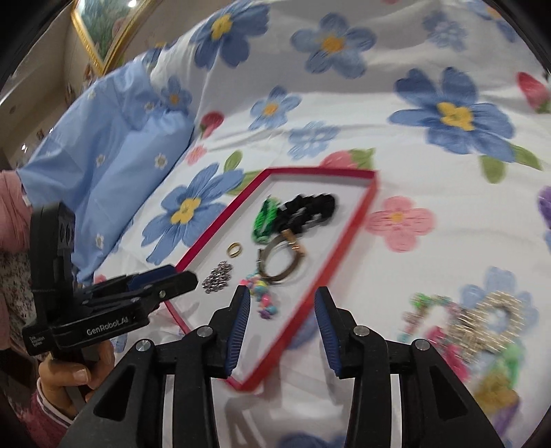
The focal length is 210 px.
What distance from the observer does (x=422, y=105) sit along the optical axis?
0.955 feet

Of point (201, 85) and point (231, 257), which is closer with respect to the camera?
point (231, 257)

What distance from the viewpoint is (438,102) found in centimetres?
27.1

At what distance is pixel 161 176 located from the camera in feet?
1.886

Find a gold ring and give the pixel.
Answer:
(235, 249)

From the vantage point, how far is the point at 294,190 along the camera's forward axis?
1.094ft

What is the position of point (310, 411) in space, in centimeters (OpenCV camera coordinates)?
(2.4, 14.0, 12.5)

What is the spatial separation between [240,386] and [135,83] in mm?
983

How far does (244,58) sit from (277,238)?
475 millimetres

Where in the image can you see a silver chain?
(217, 276)

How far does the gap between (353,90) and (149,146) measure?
60.4 centimetres

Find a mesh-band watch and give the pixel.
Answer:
(282, 258)

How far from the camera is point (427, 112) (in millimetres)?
283

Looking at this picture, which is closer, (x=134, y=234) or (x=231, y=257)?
(x=231, y=257)

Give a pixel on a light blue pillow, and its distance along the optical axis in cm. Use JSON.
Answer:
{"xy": [103, 165], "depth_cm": 54.4}

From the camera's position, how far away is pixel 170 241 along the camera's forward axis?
1.270ft

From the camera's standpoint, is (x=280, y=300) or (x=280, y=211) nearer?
(x=280, y=300)

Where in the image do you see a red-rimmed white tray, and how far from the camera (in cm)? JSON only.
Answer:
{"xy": [365, 203], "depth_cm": 23.0}

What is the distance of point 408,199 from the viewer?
0.727ft

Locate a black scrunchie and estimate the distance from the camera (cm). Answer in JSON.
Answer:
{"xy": [310, 209], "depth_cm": 25.6}

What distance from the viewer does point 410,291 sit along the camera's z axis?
16.2cm

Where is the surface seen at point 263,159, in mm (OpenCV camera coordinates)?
(-33, -163, 428)

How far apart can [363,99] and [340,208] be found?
0.290 metres
